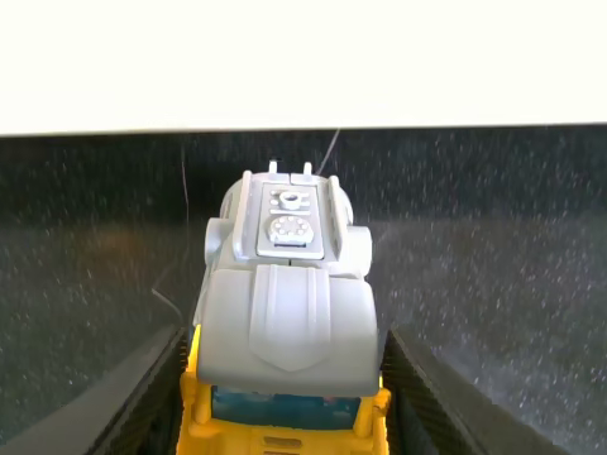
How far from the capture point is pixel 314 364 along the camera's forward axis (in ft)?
0.26

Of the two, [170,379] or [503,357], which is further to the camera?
[503,357]

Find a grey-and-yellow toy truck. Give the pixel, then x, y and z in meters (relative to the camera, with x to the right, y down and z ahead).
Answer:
[288,303], at (-0.003, 0.016, 0.086)

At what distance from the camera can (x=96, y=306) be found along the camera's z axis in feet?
0.77

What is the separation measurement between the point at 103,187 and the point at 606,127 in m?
0.34

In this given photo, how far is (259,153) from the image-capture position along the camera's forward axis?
0.904 feet

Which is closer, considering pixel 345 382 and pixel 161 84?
pixel 345 382

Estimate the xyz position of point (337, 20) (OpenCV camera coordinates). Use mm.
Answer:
(16, -101, 203)

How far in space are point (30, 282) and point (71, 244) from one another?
0.108ft

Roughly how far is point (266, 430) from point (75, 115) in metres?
0.16

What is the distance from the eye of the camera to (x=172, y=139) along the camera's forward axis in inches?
10.78

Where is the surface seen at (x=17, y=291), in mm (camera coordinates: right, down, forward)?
(-176, 39, 234)

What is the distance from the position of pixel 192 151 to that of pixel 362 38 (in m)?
0.13

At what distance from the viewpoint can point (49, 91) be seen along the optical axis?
0.18m

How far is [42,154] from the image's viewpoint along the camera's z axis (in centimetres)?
26.3

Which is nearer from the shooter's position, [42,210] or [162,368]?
[162,368]

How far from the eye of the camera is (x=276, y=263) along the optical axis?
0.10 metres

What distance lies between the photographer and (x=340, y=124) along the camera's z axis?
19.3 cm
